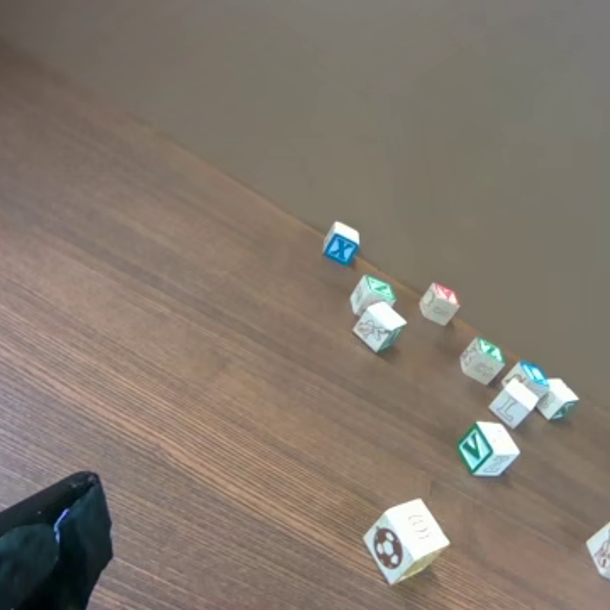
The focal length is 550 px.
finger alignment to the ball-printed cube seen at (405,541) - Right 14 mm / down 169 mm.
